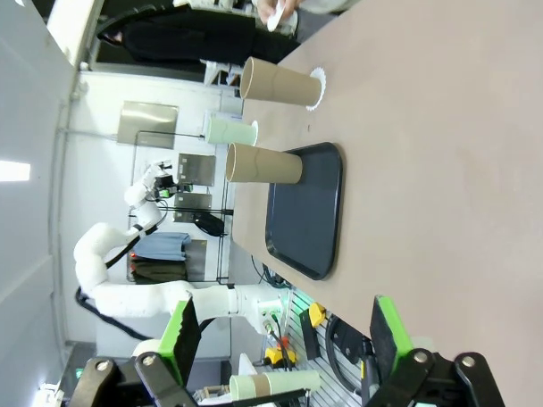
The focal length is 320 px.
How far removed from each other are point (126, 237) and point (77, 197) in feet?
10.98

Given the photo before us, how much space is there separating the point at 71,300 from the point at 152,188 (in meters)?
3.75

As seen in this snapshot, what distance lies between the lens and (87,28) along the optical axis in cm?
362.7

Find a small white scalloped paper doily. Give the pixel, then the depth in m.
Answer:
(321, 73), 0.663 m

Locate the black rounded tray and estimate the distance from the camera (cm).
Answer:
[307, 226], 67.3 cm

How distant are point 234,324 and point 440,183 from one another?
4340 millimetres

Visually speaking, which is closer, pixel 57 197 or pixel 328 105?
pixel 328 105

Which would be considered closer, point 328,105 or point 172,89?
point 328,105

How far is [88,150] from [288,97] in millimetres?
4116

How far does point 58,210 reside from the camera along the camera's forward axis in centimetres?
364.8

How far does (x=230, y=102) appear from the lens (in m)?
4.51

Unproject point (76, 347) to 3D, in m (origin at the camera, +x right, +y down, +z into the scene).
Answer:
(-2.891, 2.081, 3.829)

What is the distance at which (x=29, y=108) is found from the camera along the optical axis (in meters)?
2.48

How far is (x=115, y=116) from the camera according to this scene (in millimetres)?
3989

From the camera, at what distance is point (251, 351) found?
3.58 meters

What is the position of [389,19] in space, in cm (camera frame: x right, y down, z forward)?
(19.2, -30.5, 44.9)

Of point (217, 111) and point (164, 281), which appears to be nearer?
point (164, 281)

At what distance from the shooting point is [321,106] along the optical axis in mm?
651

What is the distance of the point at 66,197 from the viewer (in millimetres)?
3776
